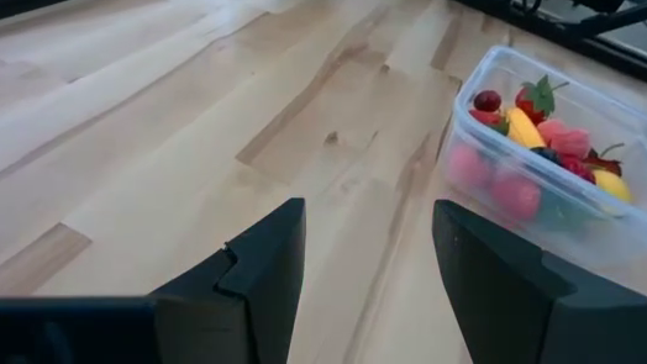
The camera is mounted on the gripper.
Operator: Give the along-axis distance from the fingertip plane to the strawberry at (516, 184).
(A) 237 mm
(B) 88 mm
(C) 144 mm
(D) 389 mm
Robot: (C)
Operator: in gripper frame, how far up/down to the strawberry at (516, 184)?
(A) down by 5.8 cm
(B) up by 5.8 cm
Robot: (A)
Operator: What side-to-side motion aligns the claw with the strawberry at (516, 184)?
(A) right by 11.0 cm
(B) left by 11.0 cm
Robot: (A)
